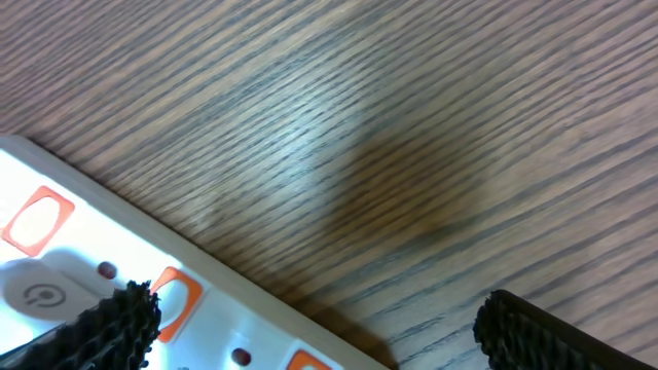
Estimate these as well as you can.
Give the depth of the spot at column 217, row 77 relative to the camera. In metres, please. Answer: 0.129
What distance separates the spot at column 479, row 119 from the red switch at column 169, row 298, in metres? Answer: 0.127
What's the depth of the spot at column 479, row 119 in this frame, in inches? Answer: 4.8
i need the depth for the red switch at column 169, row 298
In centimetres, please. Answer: 11.3
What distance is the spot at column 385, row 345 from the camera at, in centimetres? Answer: 13.2
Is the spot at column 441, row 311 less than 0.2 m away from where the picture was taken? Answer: Yes.
